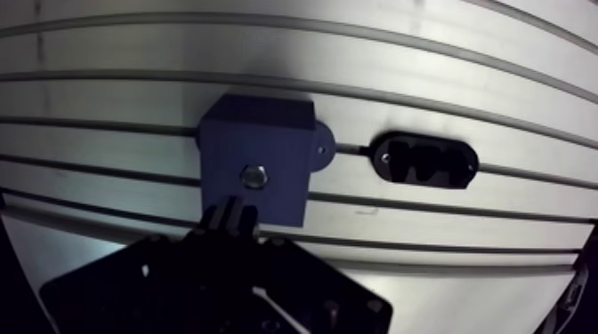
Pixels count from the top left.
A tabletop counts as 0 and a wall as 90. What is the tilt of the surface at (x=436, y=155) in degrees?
Approximately 39 deg.
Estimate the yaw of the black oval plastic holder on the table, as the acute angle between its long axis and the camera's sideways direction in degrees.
Approximately 0 deg.
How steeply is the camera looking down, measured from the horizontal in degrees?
Approximately 64 deg.
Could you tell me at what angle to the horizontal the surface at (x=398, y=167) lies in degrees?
Approximately 19 deg.
